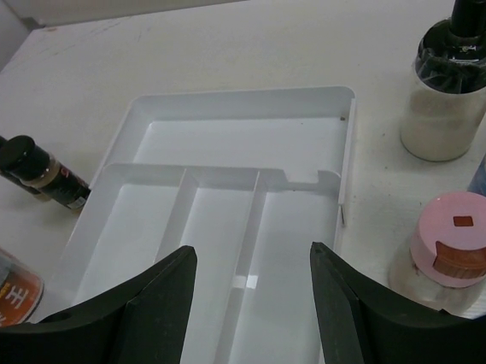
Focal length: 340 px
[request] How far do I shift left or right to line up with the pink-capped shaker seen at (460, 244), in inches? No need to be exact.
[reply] Right: 4in.
